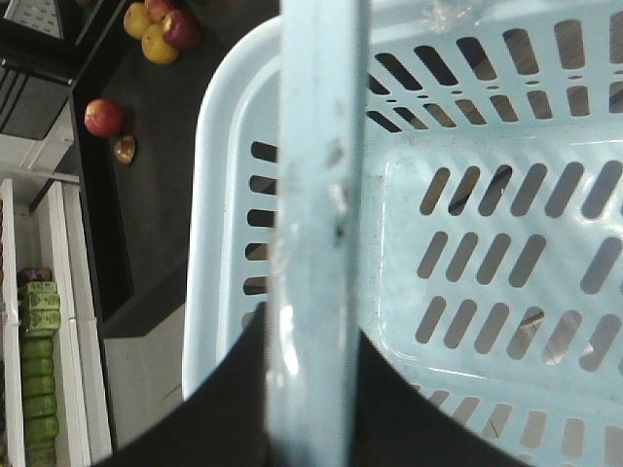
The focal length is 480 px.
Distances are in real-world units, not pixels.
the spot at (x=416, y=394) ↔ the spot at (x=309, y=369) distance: 2.1 centimetres
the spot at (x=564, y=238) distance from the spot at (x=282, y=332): 23.4 centimetres
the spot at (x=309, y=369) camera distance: 7.3 centimetres
